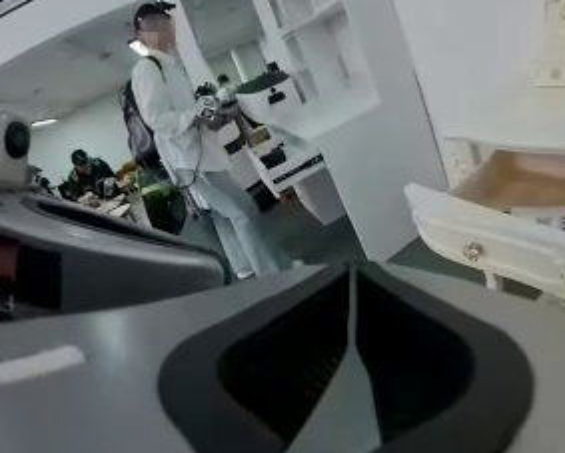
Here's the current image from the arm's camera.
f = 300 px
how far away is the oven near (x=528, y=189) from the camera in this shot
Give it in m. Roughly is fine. not visible
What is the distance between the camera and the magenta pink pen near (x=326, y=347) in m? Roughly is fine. no magenta pink pen visible
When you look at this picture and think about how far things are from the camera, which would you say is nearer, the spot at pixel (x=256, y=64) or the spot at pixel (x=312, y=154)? spot at pixel (x=312, y=154)
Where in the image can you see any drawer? (x=528, y=208)
